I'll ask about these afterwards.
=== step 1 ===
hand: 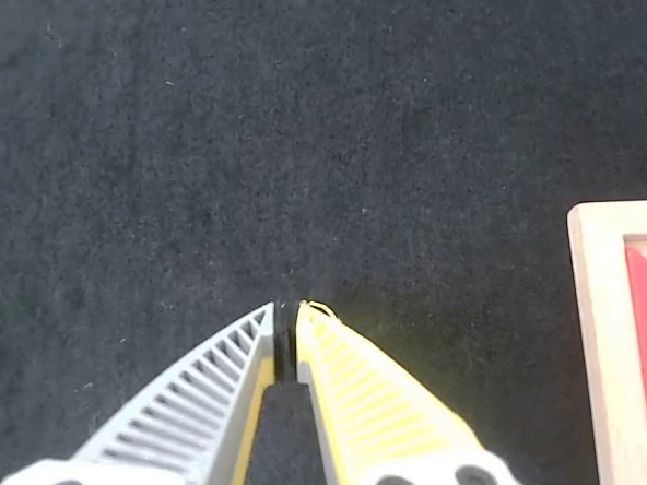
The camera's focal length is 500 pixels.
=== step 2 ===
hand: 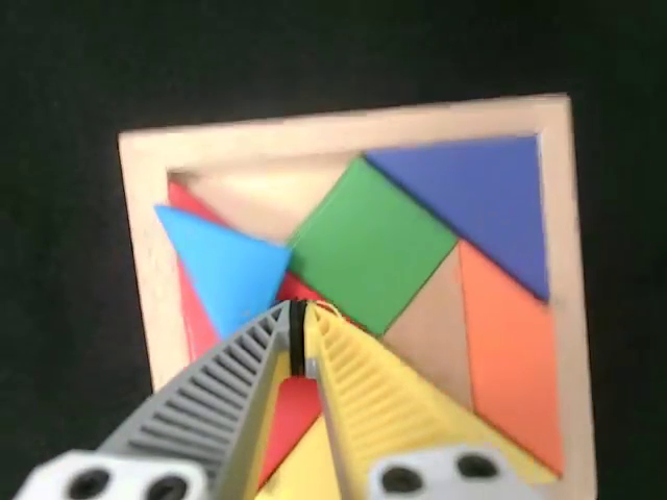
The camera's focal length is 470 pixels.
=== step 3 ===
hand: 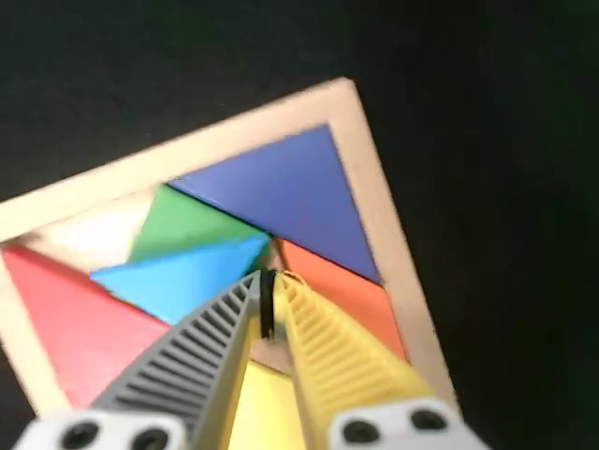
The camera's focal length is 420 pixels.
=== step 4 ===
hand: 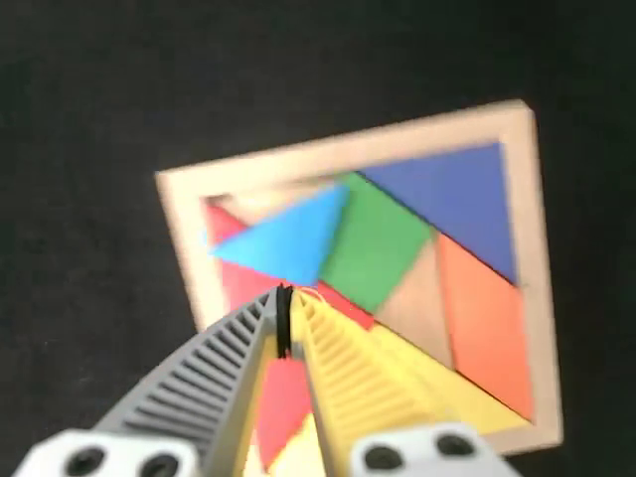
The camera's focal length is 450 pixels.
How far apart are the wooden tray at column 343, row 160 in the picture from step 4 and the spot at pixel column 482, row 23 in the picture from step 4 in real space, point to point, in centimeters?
6.2 cm
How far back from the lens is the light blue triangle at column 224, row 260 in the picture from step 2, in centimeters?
12.2 cm
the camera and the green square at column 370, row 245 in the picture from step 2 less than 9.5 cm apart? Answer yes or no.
no
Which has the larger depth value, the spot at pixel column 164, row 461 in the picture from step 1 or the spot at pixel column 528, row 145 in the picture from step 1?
the spot at pixel column 528, row 145 in the picture from step 1
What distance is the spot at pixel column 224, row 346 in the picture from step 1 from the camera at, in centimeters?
11.4 cm
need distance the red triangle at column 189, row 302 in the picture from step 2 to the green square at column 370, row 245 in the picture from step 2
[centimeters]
5.1 cm
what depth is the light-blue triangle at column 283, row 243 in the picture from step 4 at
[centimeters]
15.1 cm
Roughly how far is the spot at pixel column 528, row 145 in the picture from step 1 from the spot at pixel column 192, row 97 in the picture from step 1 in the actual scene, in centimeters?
11.4 cm
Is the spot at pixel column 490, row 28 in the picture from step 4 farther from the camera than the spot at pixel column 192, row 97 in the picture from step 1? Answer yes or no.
no
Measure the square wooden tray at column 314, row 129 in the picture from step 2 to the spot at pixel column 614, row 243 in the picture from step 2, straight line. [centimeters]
9.7 cm
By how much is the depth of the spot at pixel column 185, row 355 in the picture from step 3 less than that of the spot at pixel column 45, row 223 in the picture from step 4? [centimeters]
6.0 cm
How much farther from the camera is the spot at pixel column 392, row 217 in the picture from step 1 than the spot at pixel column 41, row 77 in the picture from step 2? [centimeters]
3.4 cm
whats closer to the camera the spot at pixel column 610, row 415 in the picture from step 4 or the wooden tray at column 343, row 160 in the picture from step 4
the wooden tray at column 343, row 160 in the picture from step 4
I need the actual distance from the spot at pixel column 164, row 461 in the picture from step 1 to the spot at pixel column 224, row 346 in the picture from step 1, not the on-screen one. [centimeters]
3.7 cm
